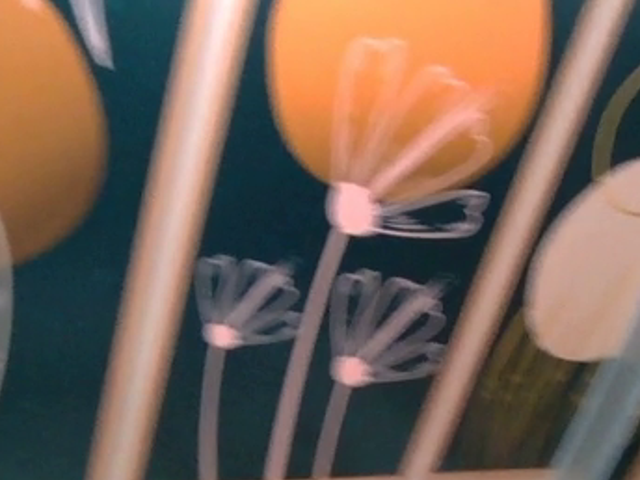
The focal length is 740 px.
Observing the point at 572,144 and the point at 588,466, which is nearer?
the point at 572,144

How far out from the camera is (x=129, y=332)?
0.61 meters

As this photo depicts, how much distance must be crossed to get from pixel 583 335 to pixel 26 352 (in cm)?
61.0

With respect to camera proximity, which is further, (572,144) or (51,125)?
(572,144)

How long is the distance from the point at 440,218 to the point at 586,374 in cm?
34.1

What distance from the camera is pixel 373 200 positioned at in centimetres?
65.9

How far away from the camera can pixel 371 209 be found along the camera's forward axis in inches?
26.03

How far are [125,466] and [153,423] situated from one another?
0.05 metres

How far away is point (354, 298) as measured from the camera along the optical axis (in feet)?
2.27

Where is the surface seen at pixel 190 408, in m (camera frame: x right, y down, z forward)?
(-0.118, 0.153, 0.659)

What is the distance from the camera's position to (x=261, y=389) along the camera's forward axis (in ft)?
2.25

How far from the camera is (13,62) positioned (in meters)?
0.50

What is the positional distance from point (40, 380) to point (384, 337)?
322 millimetres

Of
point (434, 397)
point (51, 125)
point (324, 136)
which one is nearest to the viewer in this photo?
point (51, 125)

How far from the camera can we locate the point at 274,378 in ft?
2.26

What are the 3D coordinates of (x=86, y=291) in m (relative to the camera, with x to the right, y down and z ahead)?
(-0.183, 0.041, 0.578)

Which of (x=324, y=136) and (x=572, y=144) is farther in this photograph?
(x=572, y=144)

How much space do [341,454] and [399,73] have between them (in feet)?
1.29

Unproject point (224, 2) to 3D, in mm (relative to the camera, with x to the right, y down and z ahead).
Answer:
(-68, -166, 542)

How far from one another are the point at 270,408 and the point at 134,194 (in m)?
0.25

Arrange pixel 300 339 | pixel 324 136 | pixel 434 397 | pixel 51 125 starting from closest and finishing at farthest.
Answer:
1. pixel 51 125
2. pixel 324 136
3. pixel 300 339
4. pixel 434 397

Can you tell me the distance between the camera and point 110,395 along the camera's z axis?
2.033 feet

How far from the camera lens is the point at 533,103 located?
27.22 inches
